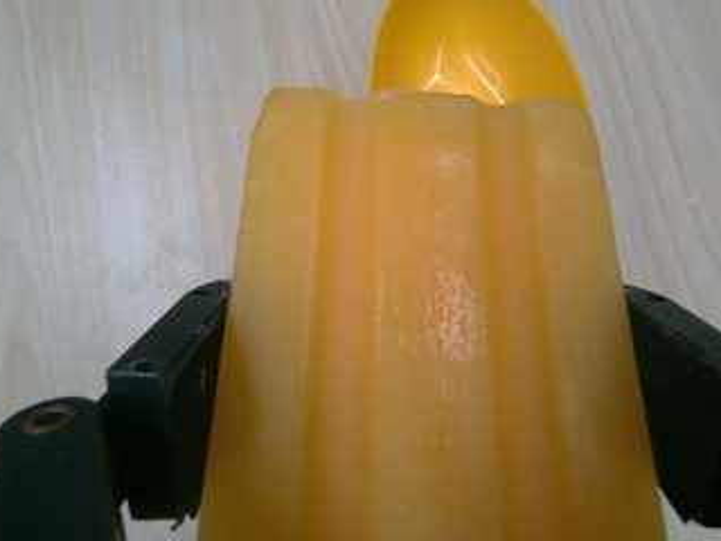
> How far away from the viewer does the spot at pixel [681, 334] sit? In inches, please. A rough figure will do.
3 inches
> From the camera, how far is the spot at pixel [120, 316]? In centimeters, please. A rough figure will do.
20 centimeters
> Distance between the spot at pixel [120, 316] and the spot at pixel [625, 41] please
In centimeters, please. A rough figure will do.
27 centimeters
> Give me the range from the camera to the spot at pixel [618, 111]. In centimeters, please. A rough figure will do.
23 centimeters
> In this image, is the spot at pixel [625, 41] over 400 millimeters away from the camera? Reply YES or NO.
NO
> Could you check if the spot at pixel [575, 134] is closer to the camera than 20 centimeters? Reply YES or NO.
YES
